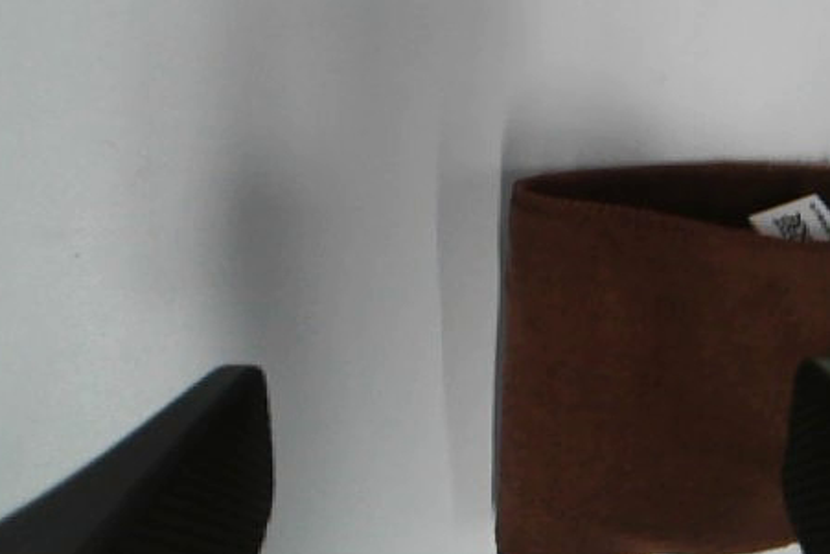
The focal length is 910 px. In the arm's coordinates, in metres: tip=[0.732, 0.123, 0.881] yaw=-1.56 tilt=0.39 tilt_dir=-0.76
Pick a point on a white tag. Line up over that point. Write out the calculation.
White tag: at (799, 219)
Going straight down, the gripper lands at: (372, 247)
Gap right in the image ≈ 0.128 m
Gap up in the image ≈ 0.011 m
Image right, in the arm's axes = (cos(yaw), sin(yaw)) = (cos(-1.56), sin(-1.56)) = (0.011, -1.000)
Image up, in the arm's axes = (-sin(yaw), cos(yaw)) = (1.000, 0.011)
Move = gap right × image right + gap up × image up = 0.128 × (0.011, -1.000) + 0.011 × (1.000, 0.011) = (0.012, -0.128) m
Goal = tip + move = (0.732, 0.123) + (0.012, -0.128) = (0.744, -0.005) m
Distance to move = √(0.012² + (-0.128)²) = 0.129 m
Already lined up (within 0.02 m)? 0.129 ≥ 0.02, so no
